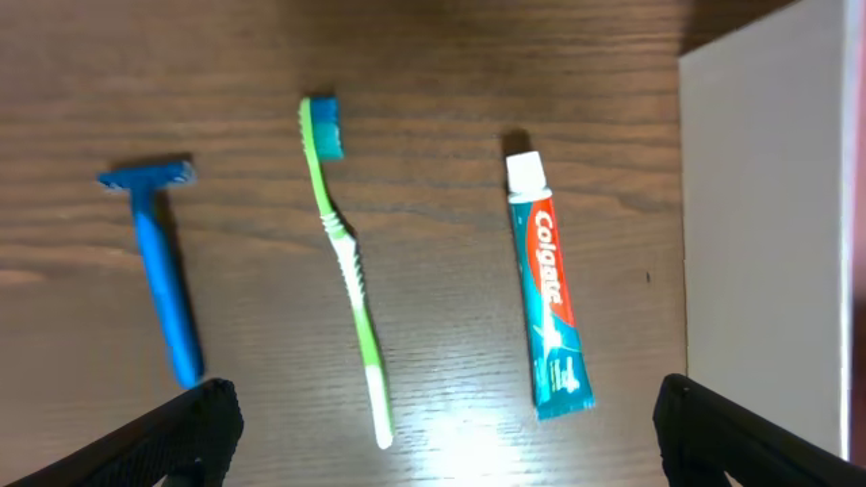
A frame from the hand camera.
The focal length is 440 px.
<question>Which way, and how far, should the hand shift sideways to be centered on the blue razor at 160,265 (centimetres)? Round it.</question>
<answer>Left by 13 cm</answer>
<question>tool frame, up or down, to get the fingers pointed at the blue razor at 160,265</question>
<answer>Down</answer>
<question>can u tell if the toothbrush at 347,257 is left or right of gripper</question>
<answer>Left</answer>
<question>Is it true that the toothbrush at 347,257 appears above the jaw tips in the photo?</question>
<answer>Yes</answer>
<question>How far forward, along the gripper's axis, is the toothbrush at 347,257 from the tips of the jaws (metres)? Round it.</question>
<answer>About 0.12 m</answer>
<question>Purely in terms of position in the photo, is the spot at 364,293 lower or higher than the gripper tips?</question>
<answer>Higher</answer>
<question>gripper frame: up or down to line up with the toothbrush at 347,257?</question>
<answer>Down</answer>
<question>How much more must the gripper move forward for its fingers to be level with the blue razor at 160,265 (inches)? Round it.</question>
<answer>About 4 in</answer>
